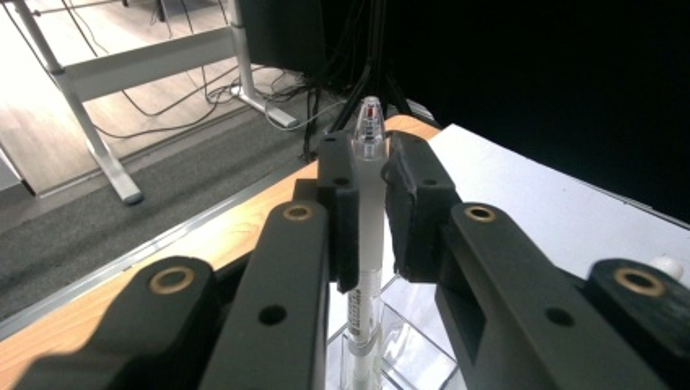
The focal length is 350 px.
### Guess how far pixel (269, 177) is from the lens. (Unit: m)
1.435 m.

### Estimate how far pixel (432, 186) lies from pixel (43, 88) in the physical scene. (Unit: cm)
249.3 cm.

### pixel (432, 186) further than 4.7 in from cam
No.

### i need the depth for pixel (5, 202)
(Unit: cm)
122.6 cm.

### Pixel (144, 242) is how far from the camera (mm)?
1167 mm.

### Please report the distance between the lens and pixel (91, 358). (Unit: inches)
1.7 in.

